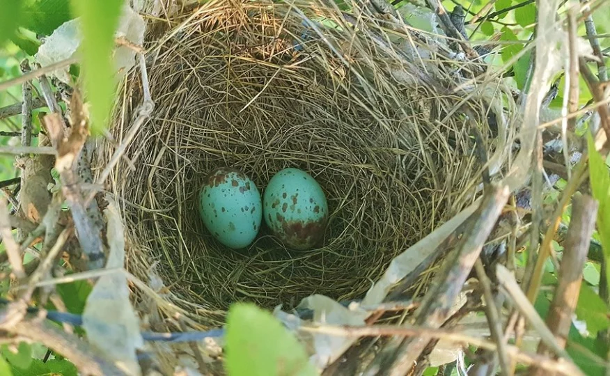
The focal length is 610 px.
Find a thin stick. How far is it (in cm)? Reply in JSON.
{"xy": [528, 310], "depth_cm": 17.8}
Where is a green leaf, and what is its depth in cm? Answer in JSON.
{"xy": [521, 69], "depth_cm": 26.3}
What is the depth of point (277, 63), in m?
0.333
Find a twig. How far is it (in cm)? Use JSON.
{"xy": [571, 89], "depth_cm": 20.7}
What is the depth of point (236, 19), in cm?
31.3
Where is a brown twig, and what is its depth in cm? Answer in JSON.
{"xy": [553, 229], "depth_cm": 19.4}
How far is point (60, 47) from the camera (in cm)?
22.3
